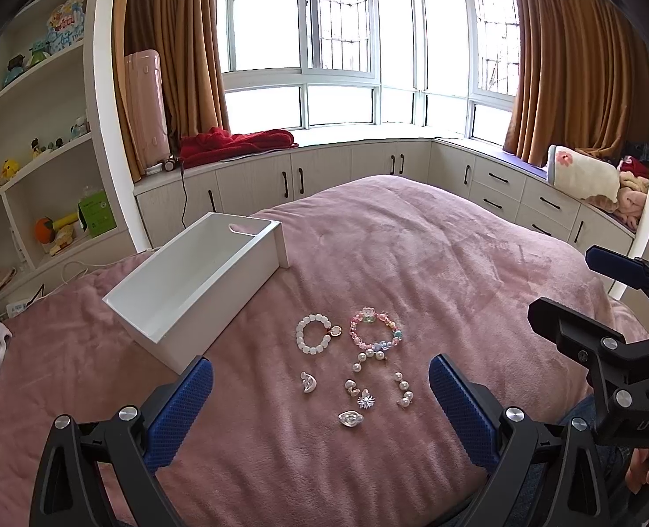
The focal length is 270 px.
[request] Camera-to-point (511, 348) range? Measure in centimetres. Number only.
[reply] 28.8
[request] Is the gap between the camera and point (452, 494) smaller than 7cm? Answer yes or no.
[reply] No.
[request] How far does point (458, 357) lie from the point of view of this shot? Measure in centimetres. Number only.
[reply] 31.0
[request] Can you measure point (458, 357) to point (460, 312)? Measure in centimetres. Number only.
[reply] 9.2
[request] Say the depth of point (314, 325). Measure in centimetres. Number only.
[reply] 39.8
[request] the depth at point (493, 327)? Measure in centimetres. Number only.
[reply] 33.1
